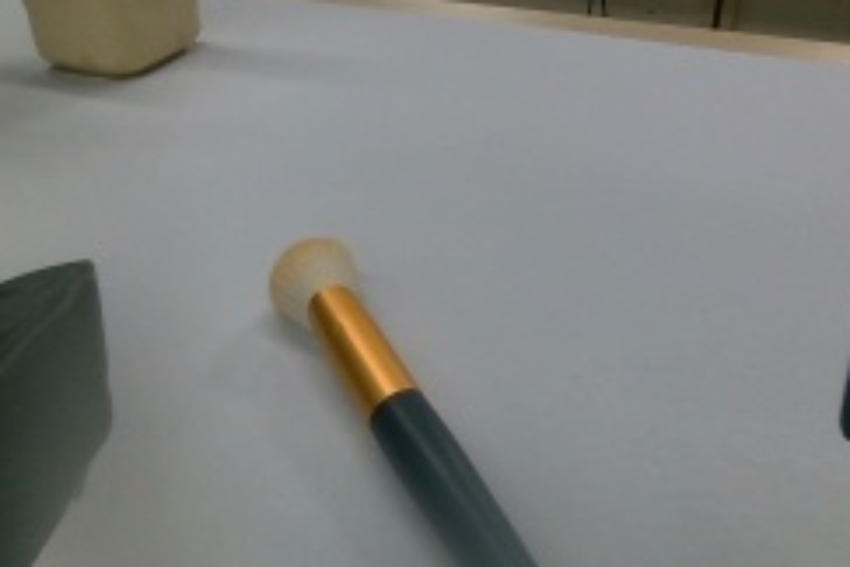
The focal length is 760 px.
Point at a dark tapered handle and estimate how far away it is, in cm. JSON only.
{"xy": [435, 467], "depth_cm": 17.6}
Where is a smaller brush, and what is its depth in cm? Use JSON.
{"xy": [316, 278], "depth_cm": 23.0}
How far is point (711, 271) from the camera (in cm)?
25.7
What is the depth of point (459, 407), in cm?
21.1
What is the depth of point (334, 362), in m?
0.214
